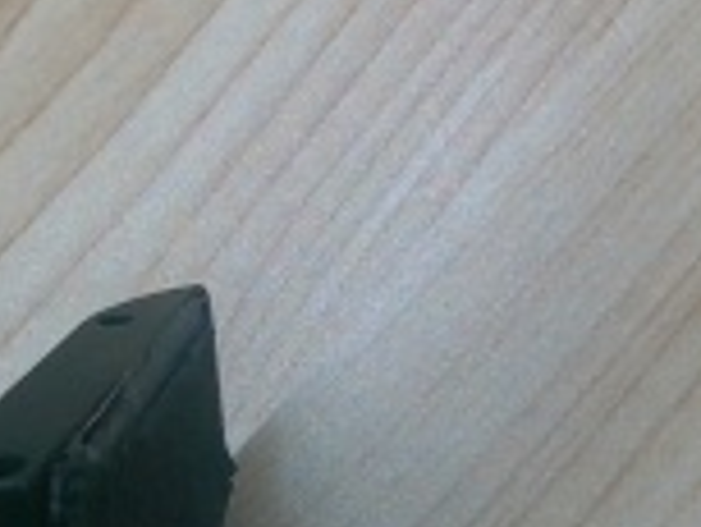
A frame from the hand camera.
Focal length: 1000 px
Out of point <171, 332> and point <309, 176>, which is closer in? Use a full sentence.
Of point <171, 332> and point <309, 176>, the shallower in depth is point <171, 332>.
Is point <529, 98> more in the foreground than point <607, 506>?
no
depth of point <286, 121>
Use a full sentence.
From where the picture was taken, point <286, 121> is about 13.0 centimetres away.
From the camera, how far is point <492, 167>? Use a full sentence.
Point <492, 167> appears at a camera distance of 12.2 centimetres.
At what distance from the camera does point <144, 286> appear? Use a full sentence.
Point <144, 286> is at a depth of 11.9 centimetres.
